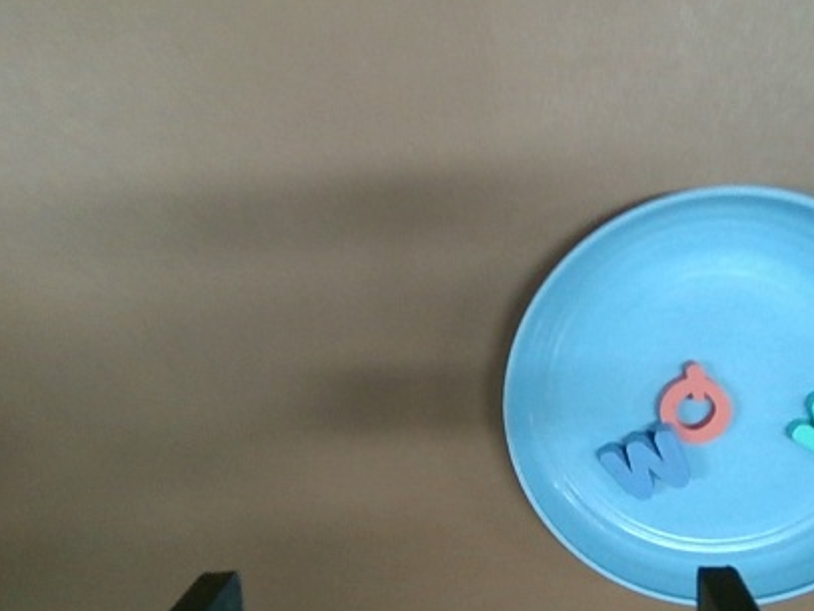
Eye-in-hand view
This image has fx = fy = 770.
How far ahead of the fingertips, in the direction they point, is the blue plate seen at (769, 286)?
18.8 centimeters

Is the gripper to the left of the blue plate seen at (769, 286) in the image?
yes

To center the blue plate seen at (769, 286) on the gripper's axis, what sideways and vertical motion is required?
12.3 centimeters to the right, 4.4 centimeters up

